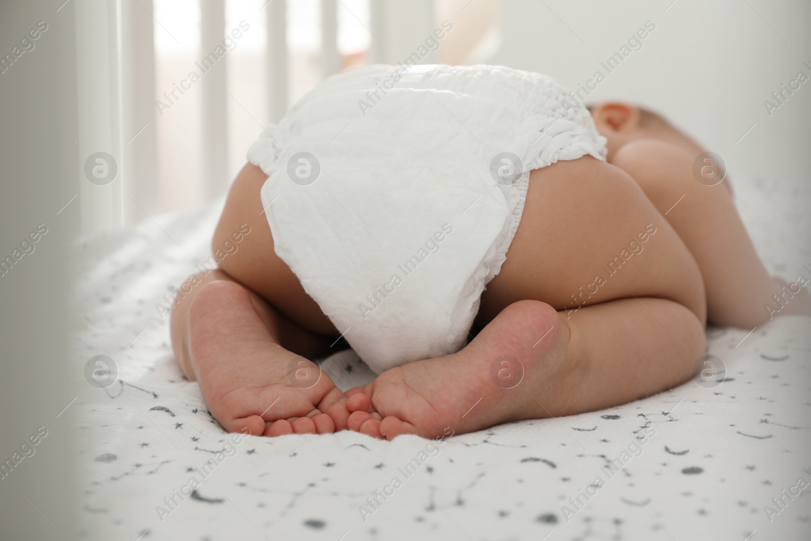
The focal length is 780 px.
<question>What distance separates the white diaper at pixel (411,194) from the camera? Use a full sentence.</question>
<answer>The white diaper at pixel (411,194) is at a depth of 0.357 metres.</answer>
